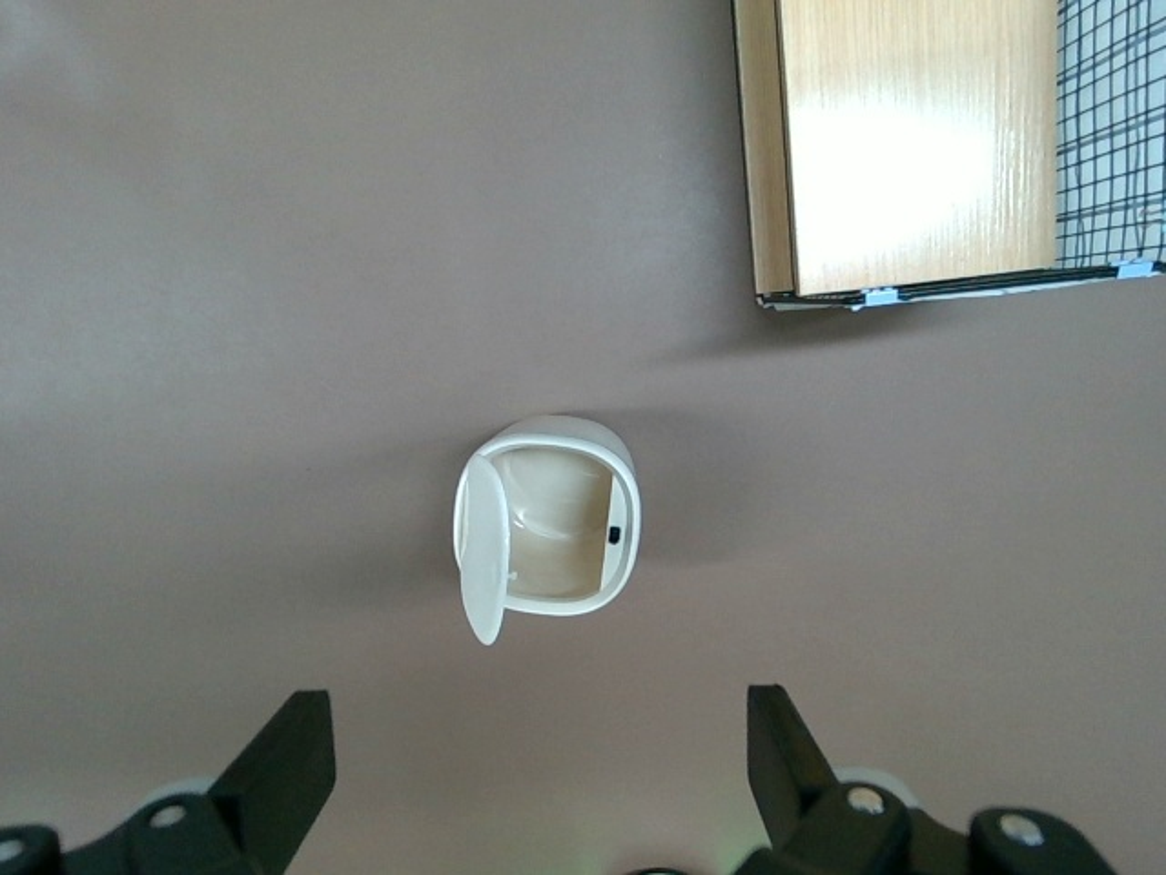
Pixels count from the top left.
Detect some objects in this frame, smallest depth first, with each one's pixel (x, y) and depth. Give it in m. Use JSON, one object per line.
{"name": "black wire mesh basket", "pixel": [1112, 53], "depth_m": 0.374}
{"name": "light wooden box", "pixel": [897, 150], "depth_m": 0.427}
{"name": "white plastic container", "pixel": [549, 509], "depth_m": 0.597}

